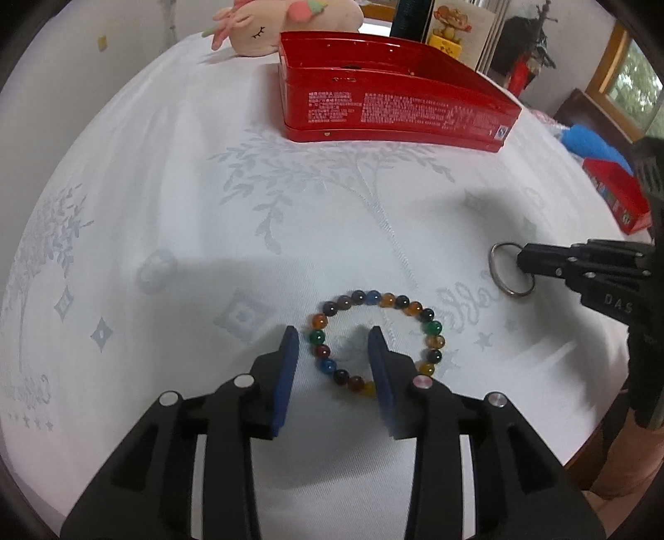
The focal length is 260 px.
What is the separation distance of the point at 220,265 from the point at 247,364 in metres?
0.059

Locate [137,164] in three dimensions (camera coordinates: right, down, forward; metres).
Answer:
(-0.190, -0.105, 0.177)

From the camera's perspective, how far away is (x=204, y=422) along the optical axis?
6.3 cm

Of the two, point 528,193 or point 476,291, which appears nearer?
point 476,291

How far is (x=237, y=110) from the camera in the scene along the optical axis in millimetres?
218

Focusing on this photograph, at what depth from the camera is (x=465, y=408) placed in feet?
0.222

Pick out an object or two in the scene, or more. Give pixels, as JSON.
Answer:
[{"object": "bangle", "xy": [510, 273]}]

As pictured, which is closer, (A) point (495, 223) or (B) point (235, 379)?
(B) point (235, 379)

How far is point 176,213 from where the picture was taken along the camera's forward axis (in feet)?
0.496

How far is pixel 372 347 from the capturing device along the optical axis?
10.8 cm

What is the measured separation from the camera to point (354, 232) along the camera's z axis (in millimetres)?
154

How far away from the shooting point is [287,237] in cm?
14.8

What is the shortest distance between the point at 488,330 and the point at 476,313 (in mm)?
13

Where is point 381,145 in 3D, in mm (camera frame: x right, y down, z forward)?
(42, -112, 201)

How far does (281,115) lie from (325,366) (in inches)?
8.93

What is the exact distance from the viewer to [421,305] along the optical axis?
13.5cm

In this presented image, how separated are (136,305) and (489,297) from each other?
22.1 centimetres
